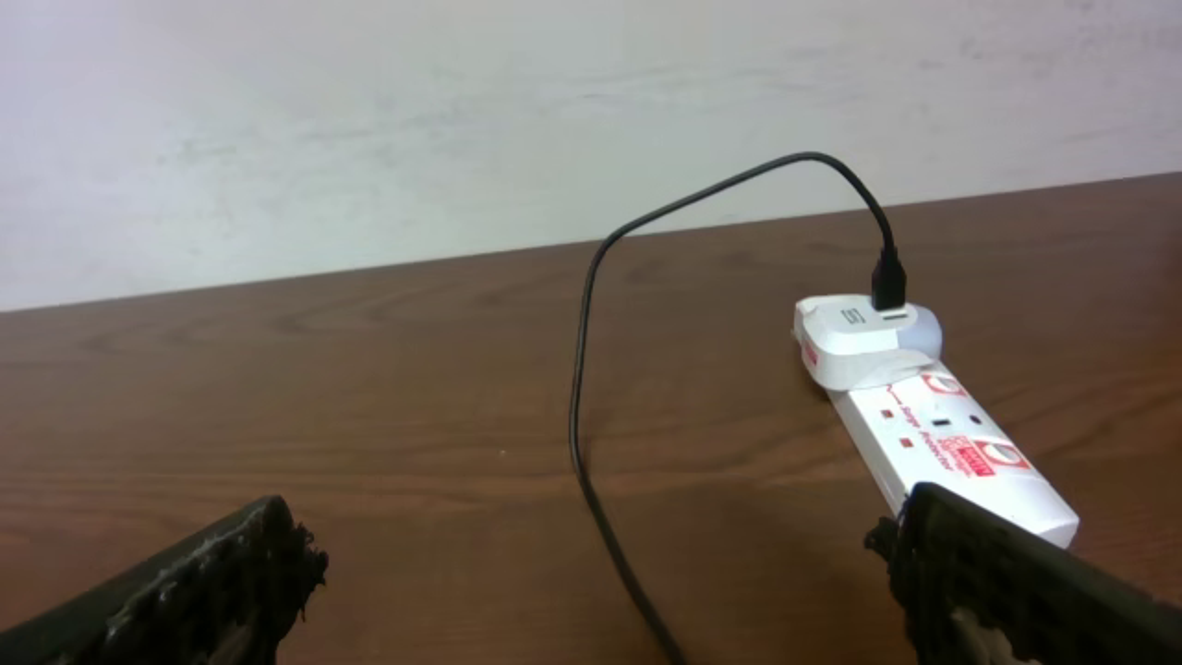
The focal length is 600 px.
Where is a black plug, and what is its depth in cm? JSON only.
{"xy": [889, 283], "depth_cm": 33.3}
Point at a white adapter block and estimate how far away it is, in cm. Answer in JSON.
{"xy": [926, 435], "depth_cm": 29.7}
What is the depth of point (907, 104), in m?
0.531
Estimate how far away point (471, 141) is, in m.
0.569
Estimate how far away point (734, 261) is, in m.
0.526
